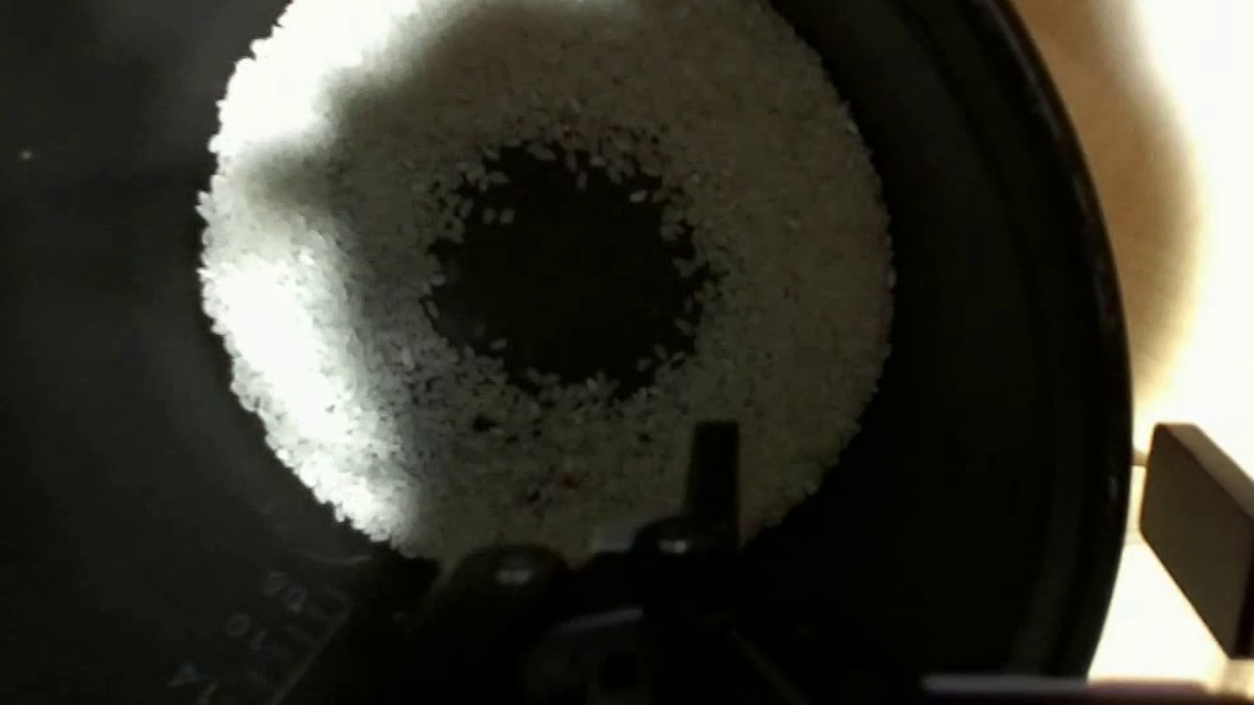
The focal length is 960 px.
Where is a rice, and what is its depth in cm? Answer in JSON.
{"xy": [516, 38], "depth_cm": 26.2}
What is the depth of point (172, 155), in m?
0.251
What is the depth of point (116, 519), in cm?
23.6
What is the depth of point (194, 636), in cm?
23.8
